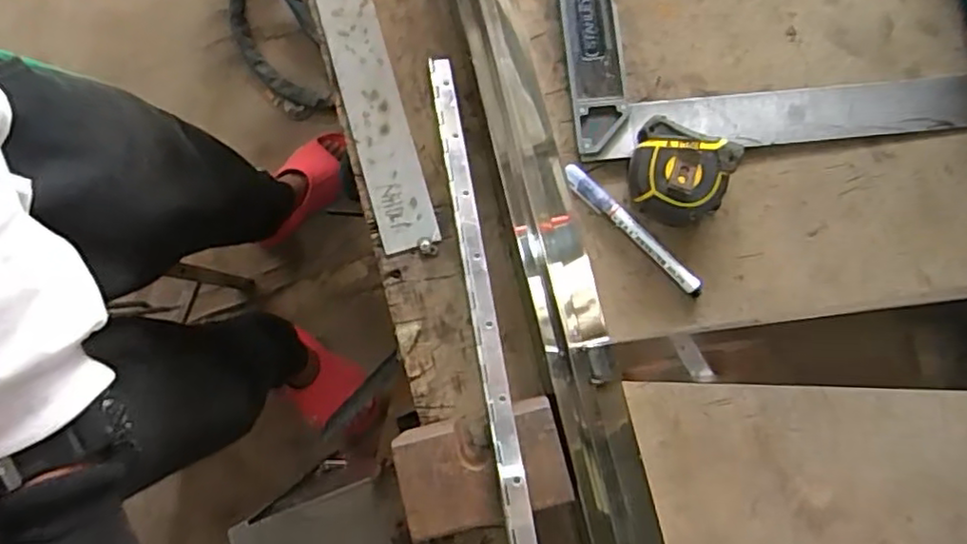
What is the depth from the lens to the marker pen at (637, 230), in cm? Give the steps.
Edges: (563, 168), (700, 292)
True size across the view: about 14.2 cm
Apparent size = sqrt((700 - 563)^2 + (292 - 168)^2) = 185 px
Focal length: about 650 px
Depth = focal length * true size / apparent size = 650 * 14.2 / 185 = 49.9 cm
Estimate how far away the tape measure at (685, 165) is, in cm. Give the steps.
Edges: (630, 158), (726, 192)
True size across the view: about 7.8 cm
Apparent size = sqrt((726 - 630)^2 + (192 - 158)^2) = 102 px
Depth = focal length * true size / apparent size = 650 * 7.8 / 102 = 49.7 cm
